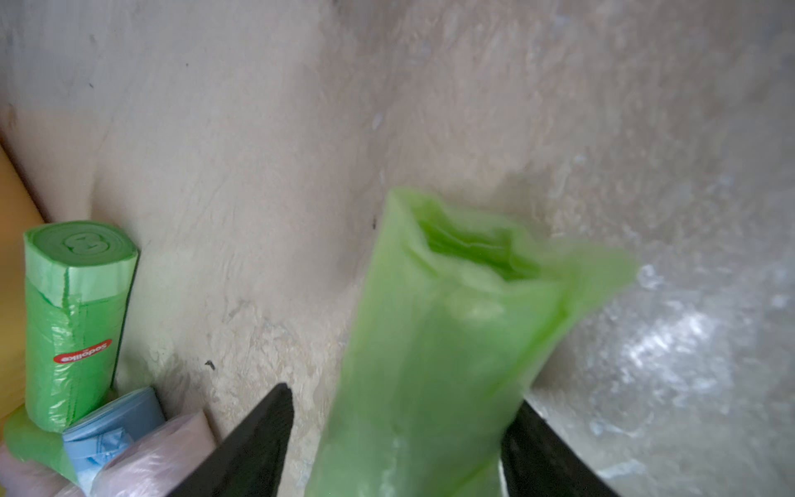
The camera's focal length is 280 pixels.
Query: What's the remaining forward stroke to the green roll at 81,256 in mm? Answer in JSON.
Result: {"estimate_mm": 78}
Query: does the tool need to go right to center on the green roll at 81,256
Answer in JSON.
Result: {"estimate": false}
